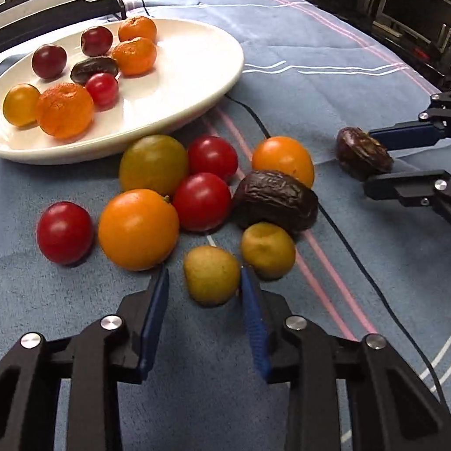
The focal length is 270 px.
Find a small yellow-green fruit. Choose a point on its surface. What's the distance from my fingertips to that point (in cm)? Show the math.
Where the fingertips would meet: at (201, 276), depth ~ 13.1 cm
Small yellow-green fruit: at (211, 275), depth ~ 11.1 cm
Ahead = object depth - fingertip depth = 11.1 - 13.1 = -2.0 cm
Right of the fingertips ~ 0.4 cm
Down from the fingertips ~ -0.6 cm
Straight-line distance = sqrt(ahead**2 + right**2 + down**2) = sqrt((-2.0)**2 + 0.4**2 + (-0.6)**2) = 2.1 cm
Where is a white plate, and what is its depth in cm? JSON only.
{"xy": [206, 50], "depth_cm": 24.6}
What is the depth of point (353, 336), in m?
0.109
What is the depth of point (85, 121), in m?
0.172
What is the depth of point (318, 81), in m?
0.254
